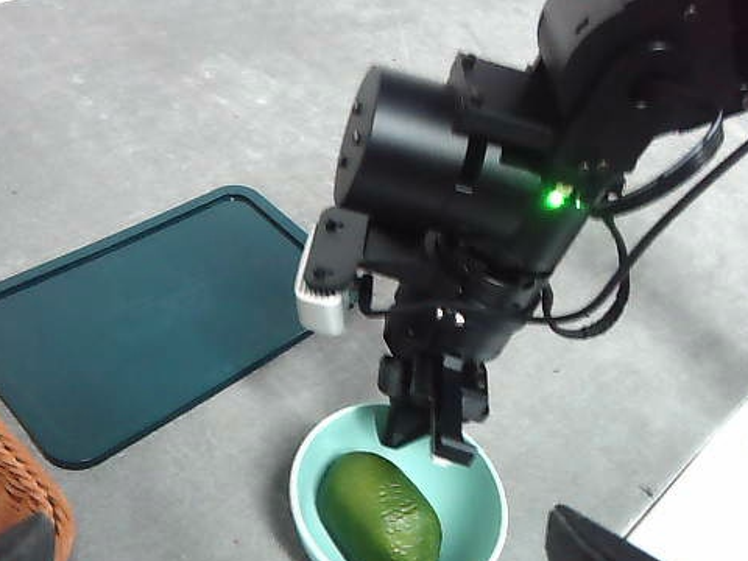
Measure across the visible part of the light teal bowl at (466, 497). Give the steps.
Real span ~ 12.0 cm
Edge pixels: (294, 467), (495, 558)
Apparent span = sqrt((495 - 294)**2 + (558 - 467)**2) = 221 px
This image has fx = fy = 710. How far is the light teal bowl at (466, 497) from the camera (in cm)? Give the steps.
Distance from the camera = focal length * real span / apparent span = 710 * 12.0 / 221 = 38.6 cm
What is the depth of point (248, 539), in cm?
41.9
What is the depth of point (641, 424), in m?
0.515
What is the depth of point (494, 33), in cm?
86.8
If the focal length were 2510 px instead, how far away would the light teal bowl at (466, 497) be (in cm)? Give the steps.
Distance from the camera = focal length * real span / apparent span = 2510 * 12.0 / 221 = 136.3 cm
